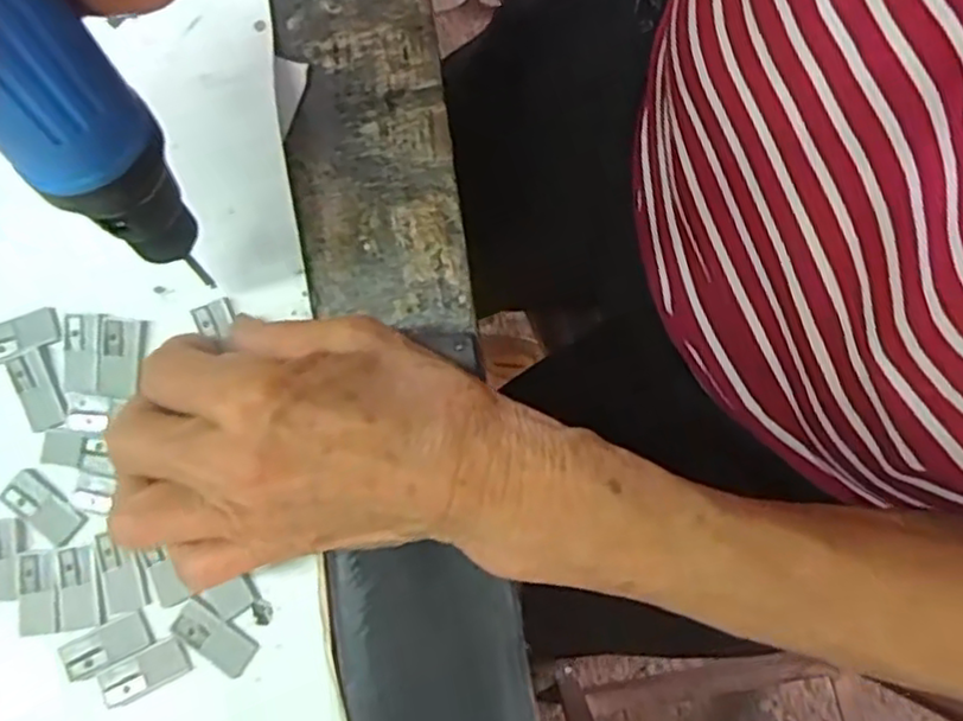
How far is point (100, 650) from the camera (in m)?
0.252
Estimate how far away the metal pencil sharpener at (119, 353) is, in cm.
26.9
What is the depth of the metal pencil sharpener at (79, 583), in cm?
25.8
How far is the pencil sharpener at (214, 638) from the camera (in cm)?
25.4
